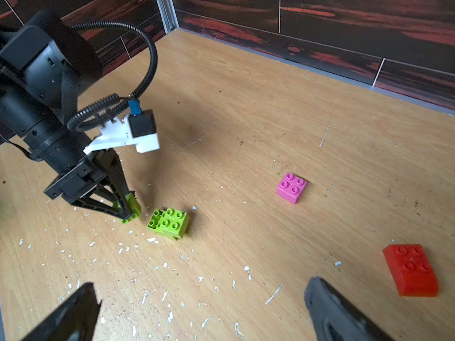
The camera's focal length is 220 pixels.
If the pink studded plastic brick at pixel column 291, row 187 and the lime green lego brick at pixel column 175, row 219 traded places in a tray, with the lime green lego brick at pixel column 175, row 219 moving to where the pink studded plastic brick at pixel column 291, row 187 is, which way in the image would the lime green lego brick at pixel column 175, row 219 move, right or left? right
If the camera image were flipped horizontally, on which side of the red studded plastic brick at pixel column 408, row 263 would the pink studded plastic brick at pixel column 291, row 187 appear, left or right? right
From the camera's view, which way should the gripper move to get away from the red studded plastic brick at pixel column 408, row 263: right or left? left
